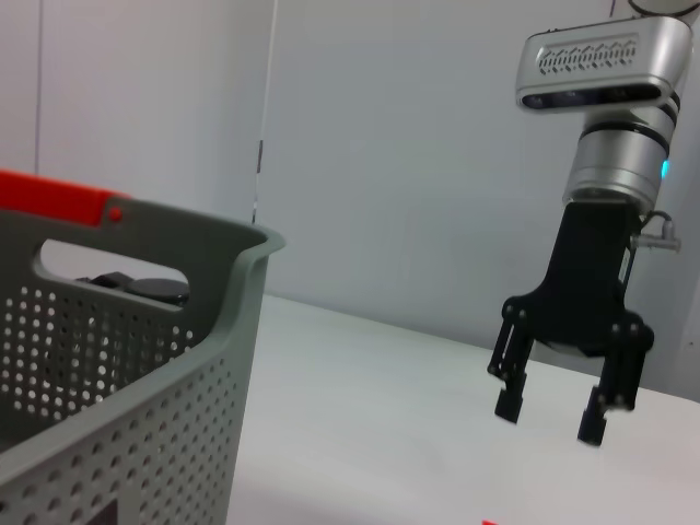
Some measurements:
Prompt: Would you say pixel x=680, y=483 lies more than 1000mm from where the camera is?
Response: no

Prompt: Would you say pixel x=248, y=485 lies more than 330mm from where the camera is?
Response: yes

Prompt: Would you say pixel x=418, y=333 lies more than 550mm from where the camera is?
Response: yes

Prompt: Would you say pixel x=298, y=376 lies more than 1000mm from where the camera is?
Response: no

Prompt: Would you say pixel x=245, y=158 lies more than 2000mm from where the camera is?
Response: no

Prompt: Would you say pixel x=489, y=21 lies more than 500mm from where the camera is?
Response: yes

